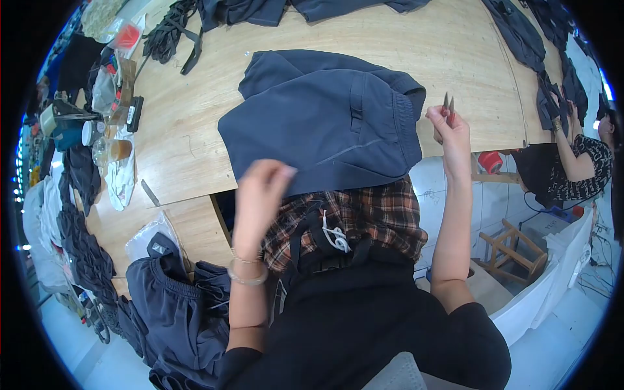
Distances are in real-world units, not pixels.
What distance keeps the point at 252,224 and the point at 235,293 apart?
142 millimetres

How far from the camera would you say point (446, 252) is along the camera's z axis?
1.022 feet

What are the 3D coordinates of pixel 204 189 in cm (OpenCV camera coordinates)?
(-27.2, -1.1, 40.7)

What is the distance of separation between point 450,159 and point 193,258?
68.8 cm

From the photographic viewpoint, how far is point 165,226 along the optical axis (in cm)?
45.5

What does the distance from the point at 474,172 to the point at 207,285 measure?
1410 millimetres

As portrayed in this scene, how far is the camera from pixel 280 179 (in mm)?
309

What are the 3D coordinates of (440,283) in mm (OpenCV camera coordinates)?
(236, 175, 315)

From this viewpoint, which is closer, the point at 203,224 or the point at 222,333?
the point at 222,333

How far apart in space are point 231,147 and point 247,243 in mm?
207

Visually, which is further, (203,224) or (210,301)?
(203,224)

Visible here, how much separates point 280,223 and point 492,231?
1.773 metres

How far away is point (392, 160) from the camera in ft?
1.164

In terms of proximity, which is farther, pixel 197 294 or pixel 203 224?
pixel 203 224

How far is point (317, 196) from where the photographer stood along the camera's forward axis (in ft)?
1.402

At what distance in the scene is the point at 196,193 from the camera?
1.343ft

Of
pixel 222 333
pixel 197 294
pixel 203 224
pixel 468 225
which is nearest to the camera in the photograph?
pixel 468 225

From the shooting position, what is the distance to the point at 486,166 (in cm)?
55.9

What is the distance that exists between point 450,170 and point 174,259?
73.1 cm

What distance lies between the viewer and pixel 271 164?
316 mm

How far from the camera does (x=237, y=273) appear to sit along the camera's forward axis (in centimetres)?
29.1

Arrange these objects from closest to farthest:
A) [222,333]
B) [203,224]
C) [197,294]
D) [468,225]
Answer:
[468,225]
[222,333]
[197,294]
[203,224]

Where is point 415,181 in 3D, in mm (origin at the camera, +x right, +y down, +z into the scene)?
(621, -85, 1215)
